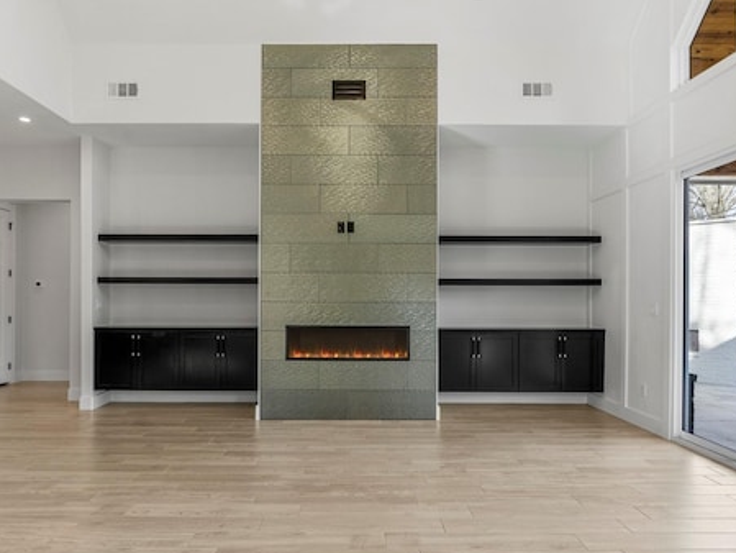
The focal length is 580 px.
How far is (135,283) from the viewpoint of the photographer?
653 centimetres

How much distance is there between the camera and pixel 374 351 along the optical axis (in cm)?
598

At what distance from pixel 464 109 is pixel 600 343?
9.61 ft

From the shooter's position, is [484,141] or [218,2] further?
[484,141]

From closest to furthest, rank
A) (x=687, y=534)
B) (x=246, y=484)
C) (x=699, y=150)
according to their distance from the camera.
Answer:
(x=687, y=534) < (x=246, y=484) < (x=699, y=150)

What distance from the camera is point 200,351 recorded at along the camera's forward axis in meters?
6.32

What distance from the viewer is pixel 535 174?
699cm

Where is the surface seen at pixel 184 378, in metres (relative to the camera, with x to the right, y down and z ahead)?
(-2.02, 1.12, 6.31)

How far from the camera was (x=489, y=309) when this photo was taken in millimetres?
6918

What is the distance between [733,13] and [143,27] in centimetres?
508

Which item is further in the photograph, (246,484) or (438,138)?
(438,138)

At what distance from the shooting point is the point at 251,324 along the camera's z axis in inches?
267

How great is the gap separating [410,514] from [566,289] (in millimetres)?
4451

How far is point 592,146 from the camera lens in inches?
271

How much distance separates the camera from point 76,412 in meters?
6.00

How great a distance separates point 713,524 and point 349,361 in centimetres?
344

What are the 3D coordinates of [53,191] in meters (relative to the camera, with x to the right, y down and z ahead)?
(-3.74, -1.01, 6.88)

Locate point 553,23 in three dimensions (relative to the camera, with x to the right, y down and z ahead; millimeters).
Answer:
(1807, -2463, 5854)

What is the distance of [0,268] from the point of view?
781 cm

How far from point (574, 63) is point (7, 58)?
17.0 ft

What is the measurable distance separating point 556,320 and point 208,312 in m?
4.09

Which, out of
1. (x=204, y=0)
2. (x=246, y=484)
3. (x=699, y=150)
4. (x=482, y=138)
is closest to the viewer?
(x=246, y=484)

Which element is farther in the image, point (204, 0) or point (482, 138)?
point (482, 138)
